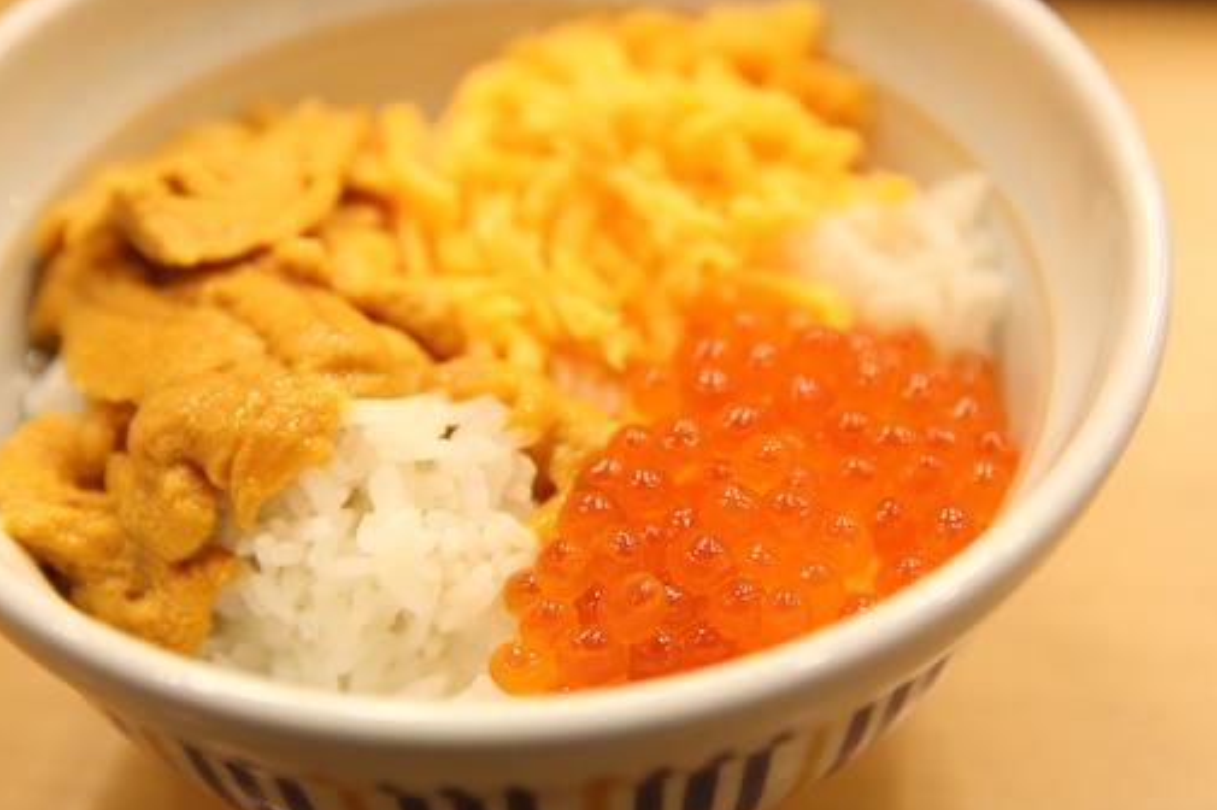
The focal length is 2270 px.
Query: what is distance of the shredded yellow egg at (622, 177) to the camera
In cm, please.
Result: Depth: 25.1 cm.
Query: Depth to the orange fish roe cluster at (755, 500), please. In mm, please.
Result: That's 212 mm.
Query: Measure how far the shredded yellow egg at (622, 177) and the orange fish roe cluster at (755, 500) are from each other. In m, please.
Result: They're about 0.053 m apart.
